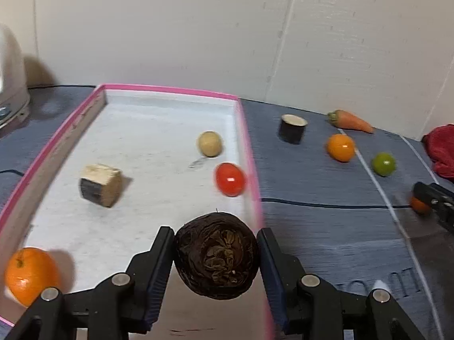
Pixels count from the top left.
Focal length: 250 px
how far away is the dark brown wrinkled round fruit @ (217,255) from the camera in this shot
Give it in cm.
It's about 10.0 cm away.

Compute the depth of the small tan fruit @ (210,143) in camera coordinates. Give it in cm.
Maybe 24.2 cm.

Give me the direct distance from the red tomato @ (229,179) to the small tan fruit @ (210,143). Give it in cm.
Approximately 5.3 cm.

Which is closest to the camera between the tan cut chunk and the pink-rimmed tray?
The tan cut chunk.

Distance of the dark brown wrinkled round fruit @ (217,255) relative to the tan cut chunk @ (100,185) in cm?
Close to 11.2 cm.

